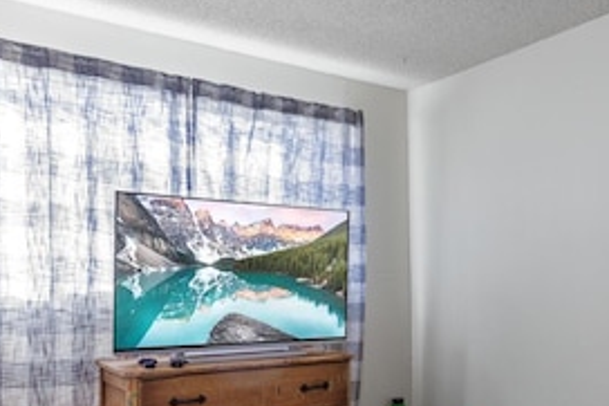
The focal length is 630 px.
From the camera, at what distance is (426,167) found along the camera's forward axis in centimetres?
392

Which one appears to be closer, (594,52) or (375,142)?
(594,52)

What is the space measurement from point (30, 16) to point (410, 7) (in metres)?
1.67

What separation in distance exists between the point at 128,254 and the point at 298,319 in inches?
35.5

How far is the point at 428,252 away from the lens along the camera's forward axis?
3.83 m

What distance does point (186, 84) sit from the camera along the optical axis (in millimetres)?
3315

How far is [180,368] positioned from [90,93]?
4.32ft

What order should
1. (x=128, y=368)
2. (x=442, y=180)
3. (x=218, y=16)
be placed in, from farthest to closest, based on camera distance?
(x=442, y=180)
(x=218, y=16)
(x=128, y=368)

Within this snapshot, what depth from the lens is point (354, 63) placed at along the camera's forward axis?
3.70 m

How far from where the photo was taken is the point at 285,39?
3.39 metres

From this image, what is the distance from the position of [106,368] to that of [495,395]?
198 cm

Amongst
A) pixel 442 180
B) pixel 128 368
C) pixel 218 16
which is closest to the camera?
pixel 128 368

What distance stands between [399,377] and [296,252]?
114cm

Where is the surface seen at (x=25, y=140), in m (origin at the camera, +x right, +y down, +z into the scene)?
(-1.16, -0.24, 2.92)

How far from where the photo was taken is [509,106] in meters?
3.38

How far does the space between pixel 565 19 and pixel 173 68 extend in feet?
6.23

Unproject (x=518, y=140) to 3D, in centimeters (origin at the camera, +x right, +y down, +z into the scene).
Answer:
(114, -32, 330)

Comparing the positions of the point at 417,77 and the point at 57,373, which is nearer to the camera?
the point at 57,373

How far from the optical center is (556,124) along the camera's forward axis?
3.09 metres

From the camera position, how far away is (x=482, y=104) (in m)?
3.56

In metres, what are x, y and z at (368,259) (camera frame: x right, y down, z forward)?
(0.40, 0.35, 3.80)

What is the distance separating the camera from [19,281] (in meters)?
2.82
